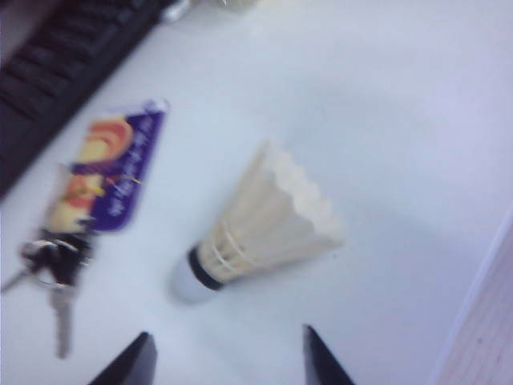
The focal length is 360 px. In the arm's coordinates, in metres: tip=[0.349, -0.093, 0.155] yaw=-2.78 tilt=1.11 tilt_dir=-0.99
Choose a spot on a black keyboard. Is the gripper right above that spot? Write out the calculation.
Black keyboard: at (66, 59)
Spot straight below the gripper: (313, 375)
Gap right in the image ≈ -0.190 m
Gap up in the image ≈ 0.239 m
Image right, in the arm's axes = (cos(yaw), sin(yaw)) = (cos(-2.78), sin(-2.78)) = (-0.935, -0.354)
Image up, in the arm's axes = (-sin(yaw), cos(yaw)) = (0.354, -0.935)
Move = gap right × image right + gap up × image up = -0.190 × (-0.935, -0.354) + 0.239 × (0.354, -0.935) = (0.262, -0.156) m
Target = tip + move = (0.349, -0.093) + (0.262, -0.156) = (0.611, -0.249) m
Length of the move = √(0.262² + (-0.156)²) = 0.305 m
Lined up (within 0.02 m)? 0.305 ≥ 0.02, so no
